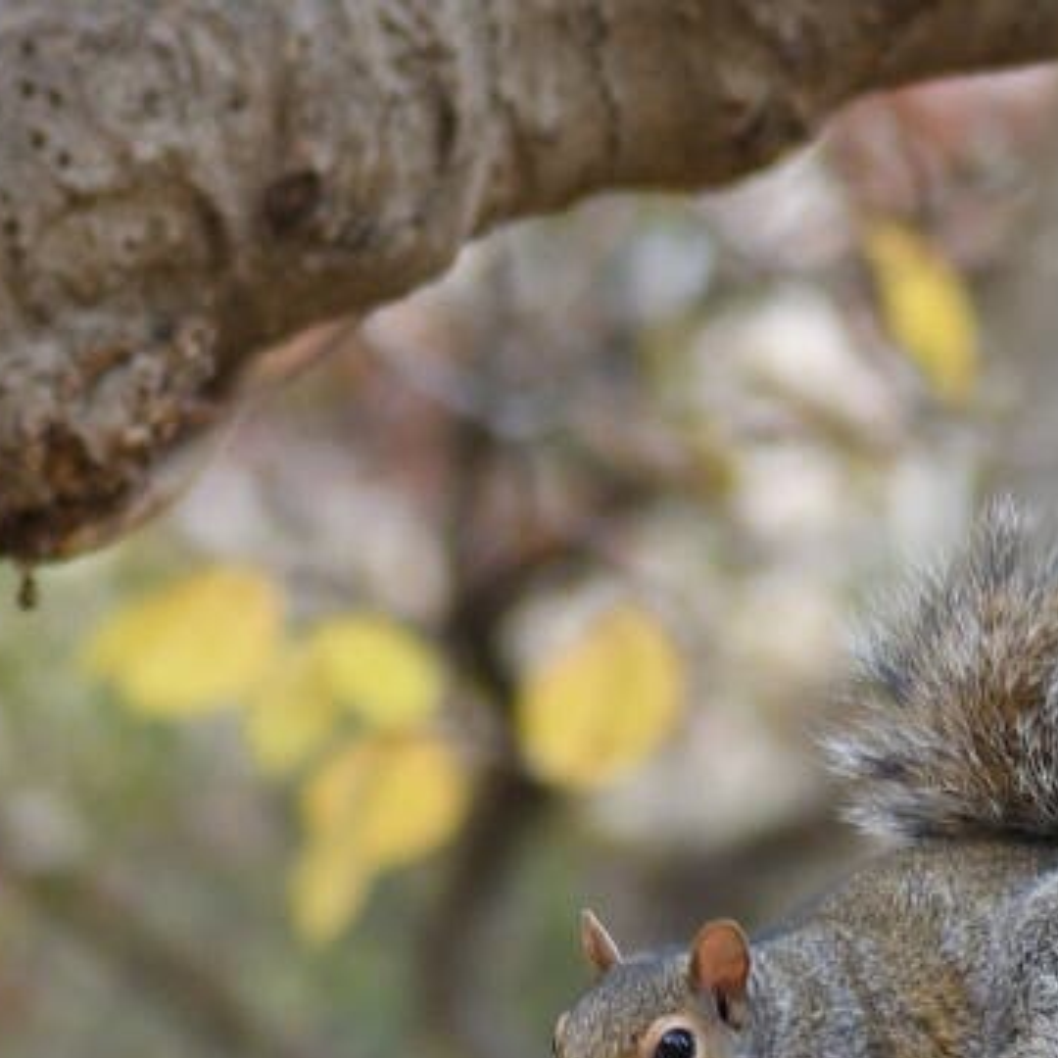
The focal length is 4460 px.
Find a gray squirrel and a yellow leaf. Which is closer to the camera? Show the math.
Gray squirrel: pixel (1018, 944), depth ≈ 116.8 cm
Yellow leaf: pixel (371, 821), depth ≈ 162.3 cm
Comparison: 116.8 < 162.3
Closer to the camera: gray squirrel
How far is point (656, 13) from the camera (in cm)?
111.2
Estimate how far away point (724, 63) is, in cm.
112.1
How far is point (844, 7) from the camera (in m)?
1.124
